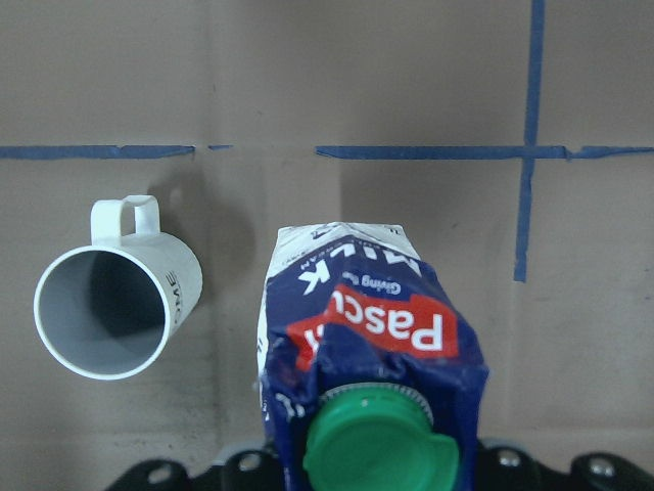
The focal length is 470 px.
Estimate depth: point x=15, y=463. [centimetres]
40.6 centimetres
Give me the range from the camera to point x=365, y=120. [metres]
0.360 metres
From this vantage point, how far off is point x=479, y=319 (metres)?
0.391 metres
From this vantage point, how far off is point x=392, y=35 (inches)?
13.7 inches
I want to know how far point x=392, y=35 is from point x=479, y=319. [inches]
9.2 inches
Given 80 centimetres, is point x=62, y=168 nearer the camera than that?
yes
